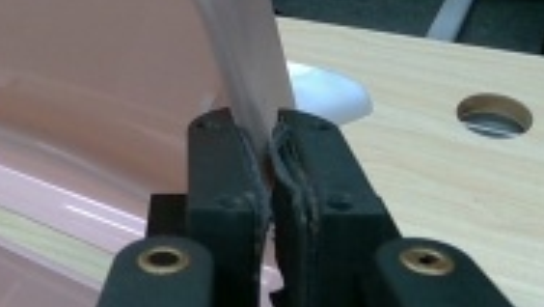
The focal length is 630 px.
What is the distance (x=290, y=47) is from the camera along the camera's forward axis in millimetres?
537

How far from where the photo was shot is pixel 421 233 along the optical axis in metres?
0.38

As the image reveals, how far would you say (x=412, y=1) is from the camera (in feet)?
5.80

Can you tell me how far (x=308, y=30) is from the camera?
0.55 metres

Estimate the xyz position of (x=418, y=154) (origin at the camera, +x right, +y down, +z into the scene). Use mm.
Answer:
(96, 0, 432)

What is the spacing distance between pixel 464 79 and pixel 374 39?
87mm

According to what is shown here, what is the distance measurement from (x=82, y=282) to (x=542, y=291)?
0.25 metres

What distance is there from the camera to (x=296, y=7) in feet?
5.87

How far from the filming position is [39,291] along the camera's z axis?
0.769 ft

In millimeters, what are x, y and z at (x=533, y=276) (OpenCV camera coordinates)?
(139, 66, 358)

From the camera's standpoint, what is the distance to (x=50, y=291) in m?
0.23

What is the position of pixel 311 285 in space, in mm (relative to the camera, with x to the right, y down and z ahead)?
(5, 16, 80)

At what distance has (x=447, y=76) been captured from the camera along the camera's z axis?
494 mm

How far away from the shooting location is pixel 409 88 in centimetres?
48.5
